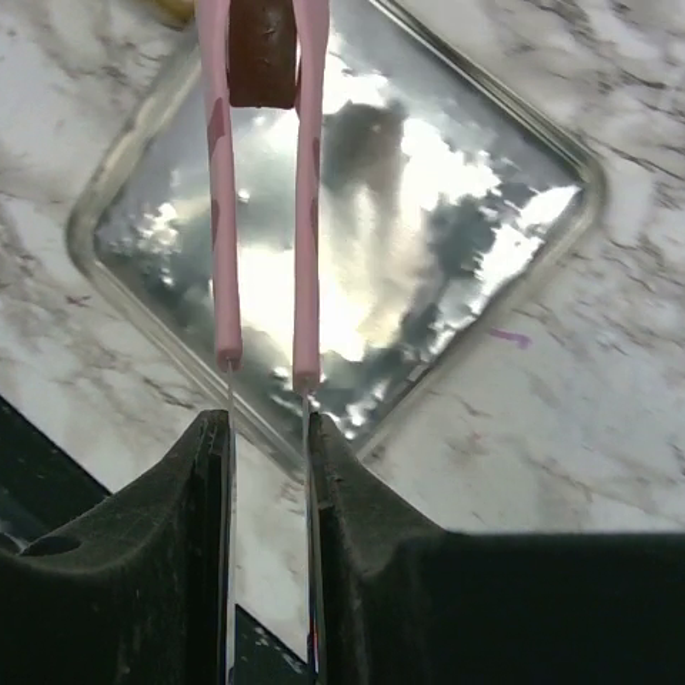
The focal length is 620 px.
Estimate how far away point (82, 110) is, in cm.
30.6
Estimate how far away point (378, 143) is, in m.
0.265
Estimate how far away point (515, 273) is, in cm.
25.7
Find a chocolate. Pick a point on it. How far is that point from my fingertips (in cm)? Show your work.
Where the fingertips would meet: at (271, 425), depth ≈ 14.9 cm
Chocolate: at (261, 29), depth ≈ 15.0 cm
Forward = object depth - fingertip depth = 15.0 - 14.9 = 0.1 cm
Right of the fingertips ≈ -0.2 cm
Down from the fingertips ≈ -9.6 cm
Total distance = √(forward² + right² + down²) = √(0.1² + (-0.2)² + (-9.6)²) = 9.6 cm
